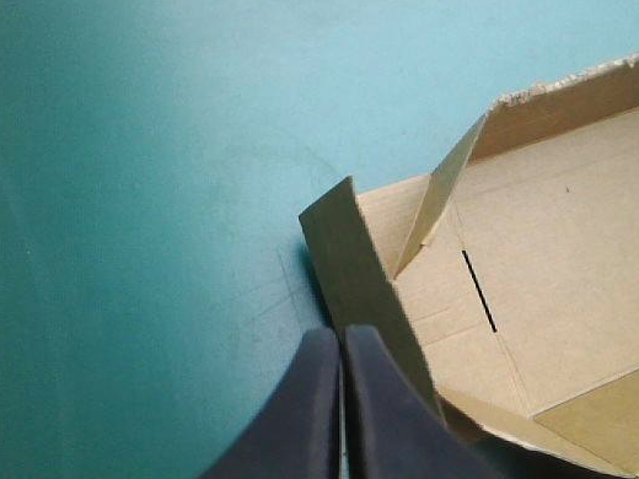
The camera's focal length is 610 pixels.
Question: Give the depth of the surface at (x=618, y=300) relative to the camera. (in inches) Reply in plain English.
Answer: From where the picture was taken, the surface at (x=618, y=300) is about 17.7 in away.

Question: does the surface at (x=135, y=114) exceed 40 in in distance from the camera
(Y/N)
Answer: N.

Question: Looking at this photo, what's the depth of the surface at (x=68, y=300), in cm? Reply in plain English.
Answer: The camera is separated from the surface at (x=68, y=300) by 41.1 cm.

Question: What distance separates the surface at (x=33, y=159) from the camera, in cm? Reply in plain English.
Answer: The surface at (x=33, y=159) sits 44.1 cm from the camera.

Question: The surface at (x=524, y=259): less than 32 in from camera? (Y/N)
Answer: Y.

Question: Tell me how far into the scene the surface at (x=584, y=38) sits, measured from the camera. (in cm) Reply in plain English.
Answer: The surface at (x=584, y=38) sits 52.6 cm from the camera.

